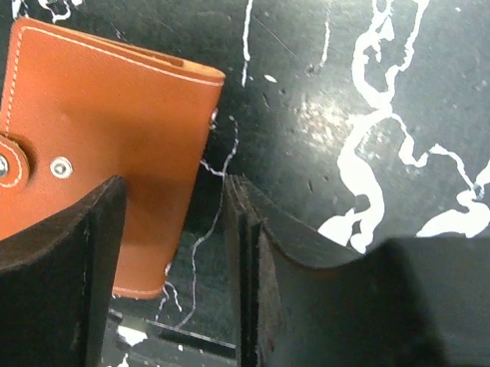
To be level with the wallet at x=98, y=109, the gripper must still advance 0.6 inches.
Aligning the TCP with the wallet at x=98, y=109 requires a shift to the left.
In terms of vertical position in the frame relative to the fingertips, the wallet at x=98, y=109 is further up.
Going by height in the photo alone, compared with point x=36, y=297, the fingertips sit higher.
